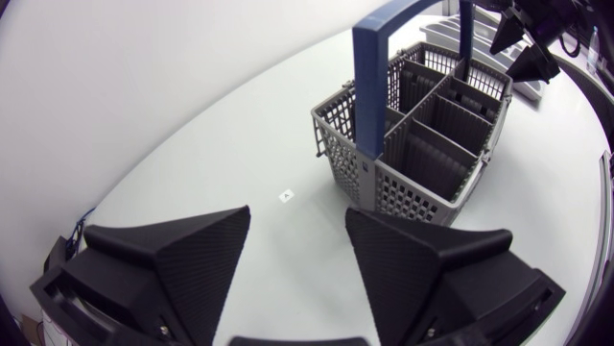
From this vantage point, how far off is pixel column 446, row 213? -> 11.0 cm
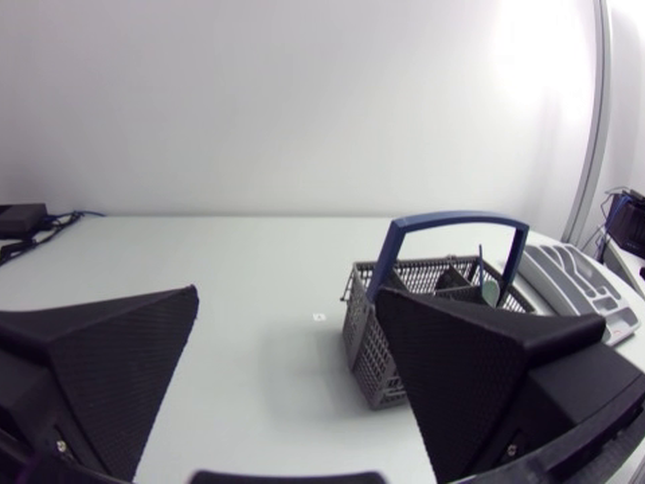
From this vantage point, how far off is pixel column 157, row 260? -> 53.2 cm
